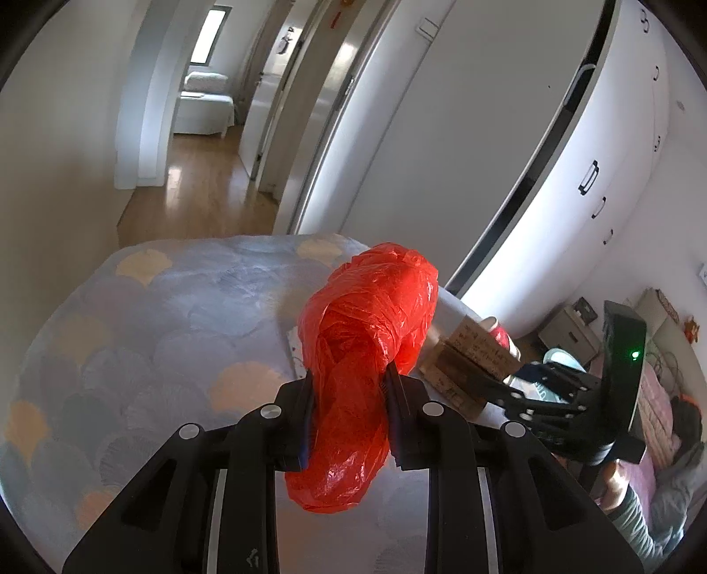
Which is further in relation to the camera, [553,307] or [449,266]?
[553,307]

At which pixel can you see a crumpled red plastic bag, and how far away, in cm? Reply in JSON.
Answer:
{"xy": [363, 336], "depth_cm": 10.5}

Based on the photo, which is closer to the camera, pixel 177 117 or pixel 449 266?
pixel 449 266

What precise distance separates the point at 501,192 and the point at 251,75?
14.209 ft

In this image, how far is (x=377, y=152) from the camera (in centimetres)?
91.2

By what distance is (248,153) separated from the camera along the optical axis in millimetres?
2232

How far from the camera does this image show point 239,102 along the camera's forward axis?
288.3 centimetres

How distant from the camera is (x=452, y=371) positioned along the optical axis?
0.244 meters

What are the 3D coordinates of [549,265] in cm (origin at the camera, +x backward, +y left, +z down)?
(-94.7, -84.0, -11.6)

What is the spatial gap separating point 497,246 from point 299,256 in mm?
490

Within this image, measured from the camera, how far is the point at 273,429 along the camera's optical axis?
0.229 ft

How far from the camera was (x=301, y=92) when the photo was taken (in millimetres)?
1523

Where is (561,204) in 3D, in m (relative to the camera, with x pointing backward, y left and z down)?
(-0.595, -0.611, -0.260)

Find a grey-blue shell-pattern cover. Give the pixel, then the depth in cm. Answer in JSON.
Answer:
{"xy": [154, 336], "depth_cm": 16.5}

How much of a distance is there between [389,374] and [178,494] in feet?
0.271

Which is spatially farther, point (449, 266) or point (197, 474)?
point (449, 266)

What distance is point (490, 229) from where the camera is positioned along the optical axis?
0.575 m

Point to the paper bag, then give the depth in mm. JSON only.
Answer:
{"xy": [469, 362], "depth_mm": 234}

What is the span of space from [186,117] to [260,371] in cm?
354.1

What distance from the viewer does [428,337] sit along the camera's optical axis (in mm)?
292
